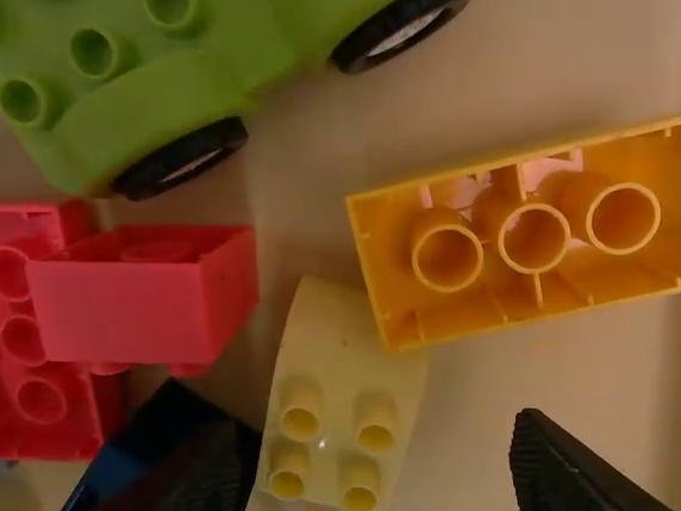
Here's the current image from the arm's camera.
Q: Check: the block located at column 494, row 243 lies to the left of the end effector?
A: no
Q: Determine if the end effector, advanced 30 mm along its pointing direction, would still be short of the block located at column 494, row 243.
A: no
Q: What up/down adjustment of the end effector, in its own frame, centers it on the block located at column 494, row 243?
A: up by 38 mm
